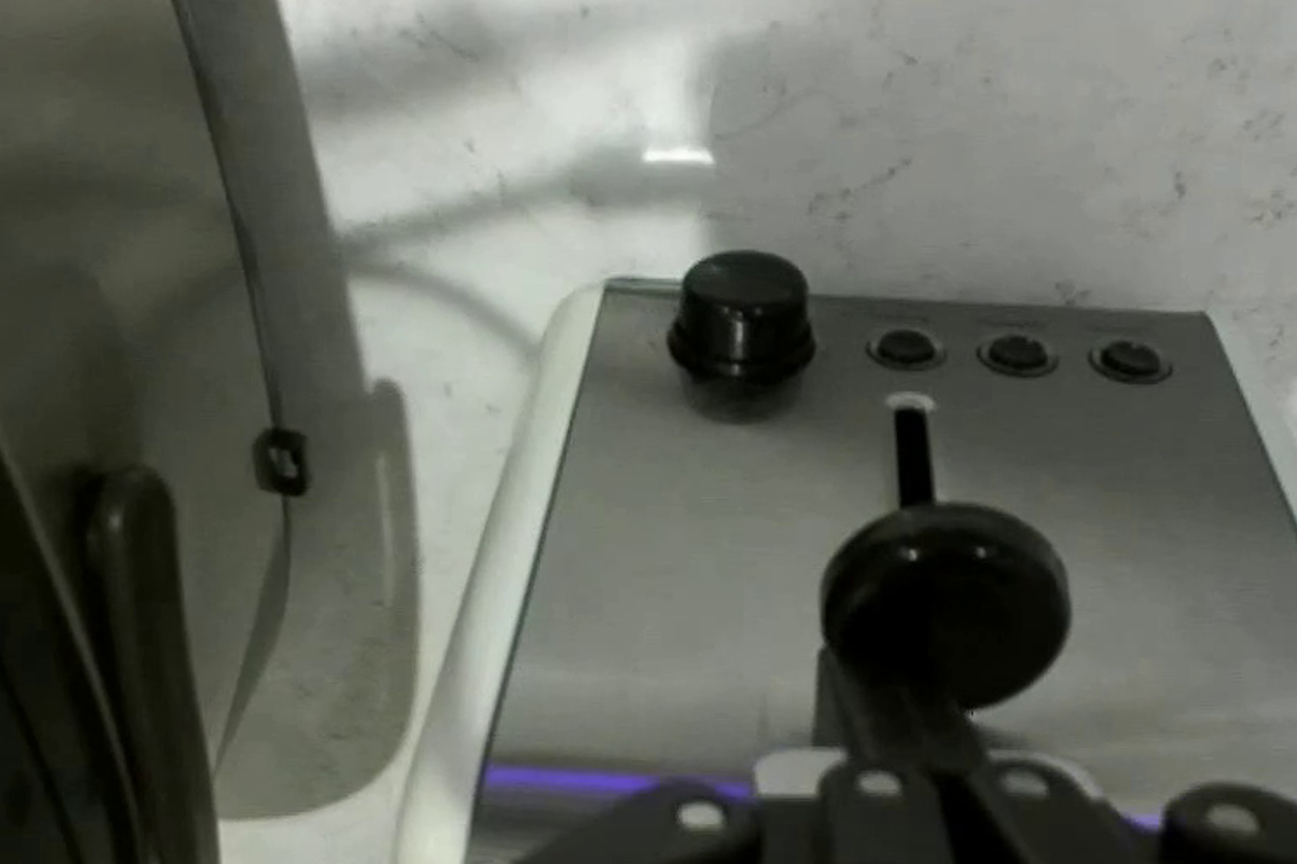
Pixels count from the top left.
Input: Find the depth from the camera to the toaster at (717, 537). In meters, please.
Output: Approximately 0.217m.
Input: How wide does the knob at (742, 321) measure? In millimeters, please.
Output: 27mm wide.
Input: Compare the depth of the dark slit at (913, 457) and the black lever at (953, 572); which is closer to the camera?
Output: That's the black lever.
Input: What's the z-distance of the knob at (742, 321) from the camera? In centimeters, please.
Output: Estimated at 24.4cm.
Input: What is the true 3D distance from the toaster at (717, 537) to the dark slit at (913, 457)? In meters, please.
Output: 0.043m
